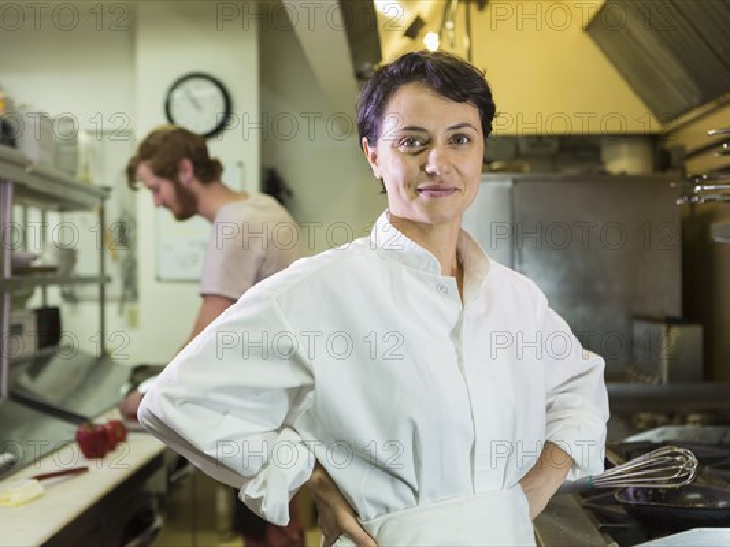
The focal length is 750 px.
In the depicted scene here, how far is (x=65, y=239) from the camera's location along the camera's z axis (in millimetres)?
3654

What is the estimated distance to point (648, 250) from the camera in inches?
110

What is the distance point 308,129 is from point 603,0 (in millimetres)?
1662

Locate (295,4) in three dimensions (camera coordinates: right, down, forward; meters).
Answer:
(-0.19, -0.71, 2.00)

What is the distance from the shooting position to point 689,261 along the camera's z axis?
9.82ft

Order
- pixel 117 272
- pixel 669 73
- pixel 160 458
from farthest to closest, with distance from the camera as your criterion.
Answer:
1. pixel 117 272
2. pixel 669 73
3. pixel 160 458

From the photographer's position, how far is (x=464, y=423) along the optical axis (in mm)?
916

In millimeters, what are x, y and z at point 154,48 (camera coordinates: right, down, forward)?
(-1025, -1095, 3649)

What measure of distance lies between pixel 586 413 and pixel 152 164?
1.53 meters

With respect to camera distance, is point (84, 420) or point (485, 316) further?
point (84, 420)

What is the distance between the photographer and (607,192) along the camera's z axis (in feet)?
9.17

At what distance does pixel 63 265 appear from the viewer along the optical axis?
293 cm

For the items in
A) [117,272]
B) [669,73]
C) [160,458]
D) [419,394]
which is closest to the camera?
[419,394]

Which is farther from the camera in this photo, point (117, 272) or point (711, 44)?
point (117, 272)

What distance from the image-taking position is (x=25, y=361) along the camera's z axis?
8.32ft

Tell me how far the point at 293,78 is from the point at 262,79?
171 mm

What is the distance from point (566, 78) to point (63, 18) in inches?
98.7

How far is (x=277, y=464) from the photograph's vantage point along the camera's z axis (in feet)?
3.00

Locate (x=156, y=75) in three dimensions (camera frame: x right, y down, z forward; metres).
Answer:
(-1.01, -0.96, 3.65)

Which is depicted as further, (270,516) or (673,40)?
(673,40)

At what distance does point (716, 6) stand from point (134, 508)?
2.18 metres

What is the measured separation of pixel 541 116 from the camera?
2.97m

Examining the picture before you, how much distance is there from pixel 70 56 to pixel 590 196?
2750 mm
